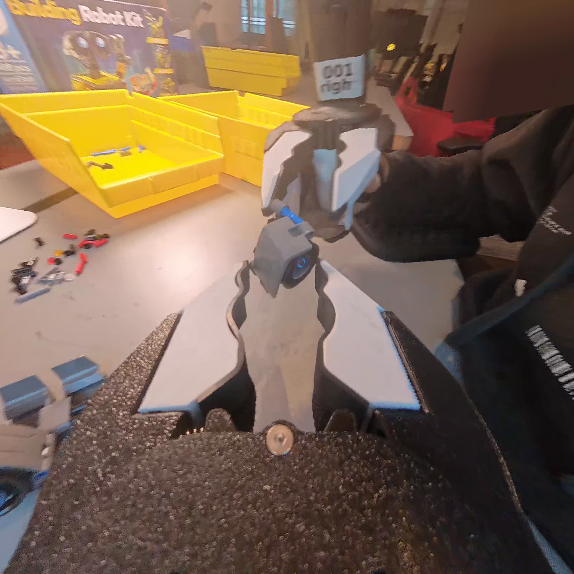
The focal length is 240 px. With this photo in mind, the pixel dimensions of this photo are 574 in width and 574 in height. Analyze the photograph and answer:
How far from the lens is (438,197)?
0.287m

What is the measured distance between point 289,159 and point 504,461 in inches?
9.59

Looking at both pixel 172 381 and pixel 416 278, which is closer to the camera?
pixel 172 381

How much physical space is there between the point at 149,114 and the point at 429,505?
639 millimetres

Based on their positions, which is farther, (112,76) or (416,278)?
(112,76)

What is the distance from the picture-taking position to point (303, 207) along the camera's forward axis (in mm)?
218

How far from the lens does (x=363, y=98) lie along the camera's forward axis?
21.5 cm

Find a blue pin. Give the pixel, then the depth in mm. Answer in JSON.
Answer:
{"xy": [290, 214], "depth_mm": 127}

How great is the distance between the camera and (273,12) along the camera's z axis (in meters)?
3.391

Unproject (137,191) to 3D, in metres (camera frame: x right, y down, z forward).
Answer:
(-0.204, -0.130, 0.328)

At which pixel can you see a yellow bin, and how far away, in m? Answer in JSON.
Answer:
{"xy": [124, 149], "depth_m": 0.518}

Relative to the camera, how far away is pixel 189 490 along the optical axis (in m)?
0.045

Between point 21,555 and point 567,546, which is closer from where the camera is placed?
point 21,555

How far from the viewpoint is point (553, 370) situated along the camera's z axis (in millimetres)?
157

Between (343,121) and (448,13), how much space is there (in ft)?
17.824

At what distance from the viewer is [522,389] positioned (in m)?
0.173

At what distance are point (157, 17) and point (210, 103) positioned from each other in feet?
0.546

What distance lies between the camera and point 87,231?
1.016 feet

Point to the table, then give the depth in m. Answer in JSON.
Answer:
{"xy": [174, 279], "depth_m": 0.270}

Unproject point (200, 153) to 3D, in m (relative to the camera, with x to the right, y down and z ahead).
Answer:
(-0.157, -0.243, 0.437)
